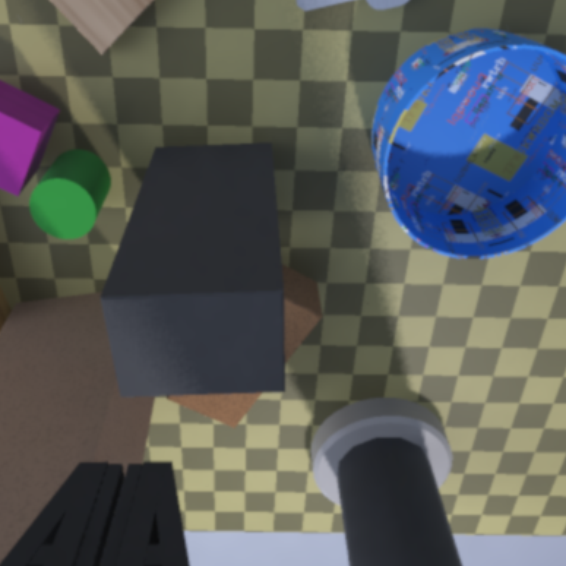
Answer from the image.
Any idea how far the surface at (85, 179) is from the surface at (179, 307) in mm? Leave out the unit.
123
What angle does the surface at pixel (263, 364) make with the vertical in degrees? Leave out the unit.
90
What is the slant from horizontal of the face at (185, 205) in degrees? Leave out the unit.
90
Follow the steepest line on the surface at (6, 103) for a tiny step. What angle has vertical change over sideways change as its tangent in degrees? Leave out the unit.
90
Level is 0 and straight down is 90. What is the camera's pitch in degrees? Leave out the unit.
59
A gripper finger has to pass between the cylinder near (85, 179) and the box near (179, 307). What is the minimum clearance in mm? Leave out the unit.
25
